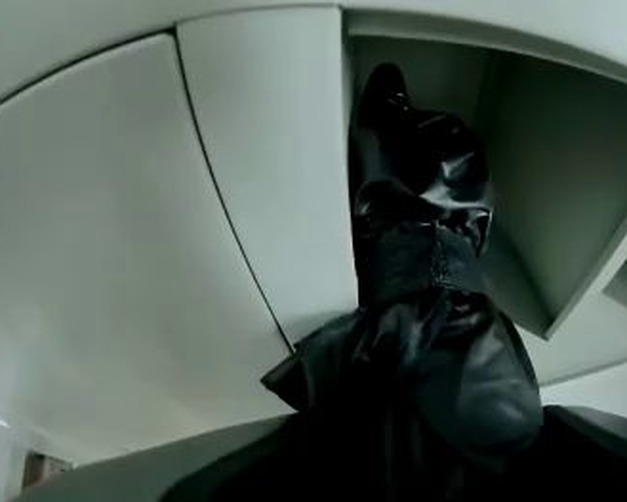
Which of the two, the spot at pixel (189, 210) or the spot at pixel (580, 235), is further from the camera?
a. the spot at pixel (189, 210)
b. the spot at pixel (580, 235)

b

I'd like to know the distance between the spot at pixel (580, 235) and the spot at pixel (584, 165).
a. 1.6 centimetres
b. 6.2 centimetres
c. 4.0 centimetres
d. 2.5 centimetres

b

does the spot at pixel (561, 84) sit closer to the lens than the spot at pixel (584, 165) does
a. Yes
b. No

b

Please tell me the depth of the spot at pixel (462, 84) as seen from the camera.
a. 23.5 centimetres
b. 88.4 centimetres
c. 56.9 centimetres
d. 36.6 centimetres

d

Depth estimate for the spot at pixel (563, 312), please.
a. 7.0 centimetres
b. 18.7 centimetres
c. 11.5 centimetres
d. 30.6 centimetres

b

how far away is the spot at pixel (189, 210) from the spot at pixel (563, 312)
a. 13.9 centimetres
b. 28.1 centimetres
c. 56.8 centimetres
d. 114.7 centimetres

b

